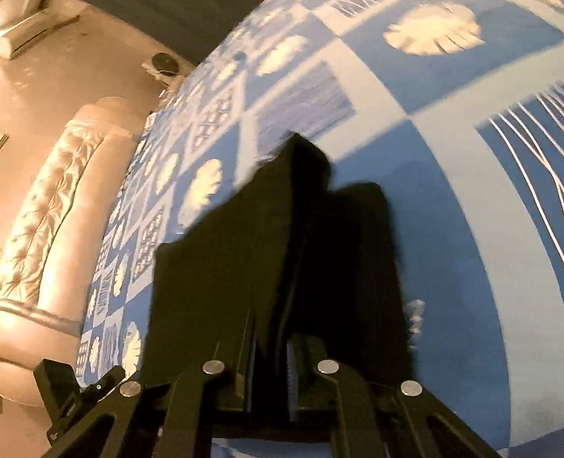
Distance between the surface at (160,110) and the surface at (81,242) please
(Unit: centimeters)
100.3
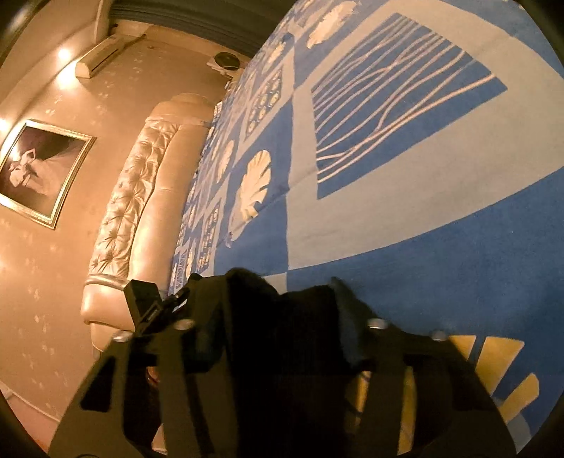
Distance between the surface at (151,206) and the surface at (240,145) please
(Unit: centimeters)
99.5
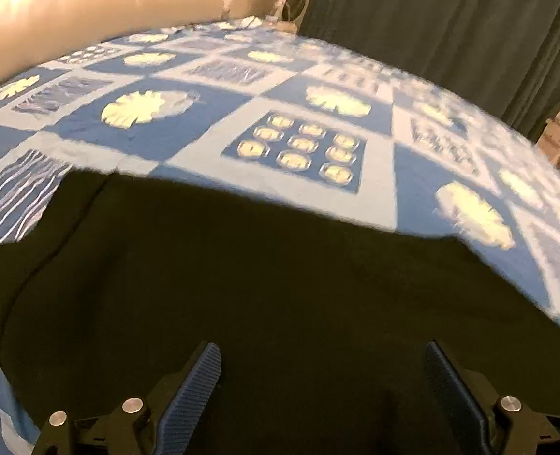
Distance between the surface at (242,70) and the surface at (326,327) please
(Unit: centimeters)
56.9
